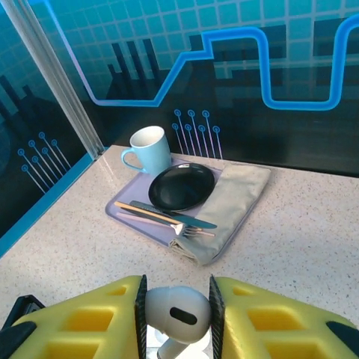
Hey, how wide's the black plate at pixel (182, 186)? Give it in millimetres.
151 mm
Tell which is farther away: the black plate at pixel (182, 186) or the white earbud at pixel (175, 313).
The black plate
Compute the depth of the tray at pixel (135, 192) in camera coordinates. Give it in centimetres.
70.2 cm
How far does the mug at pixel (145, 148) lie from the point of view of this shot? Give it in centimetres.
65.2 cm
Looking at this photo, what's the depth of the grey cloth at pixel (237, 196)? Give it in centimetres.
57.5 cm
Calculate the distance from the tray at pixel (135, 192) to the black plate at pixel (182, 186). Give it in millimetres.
121 mm
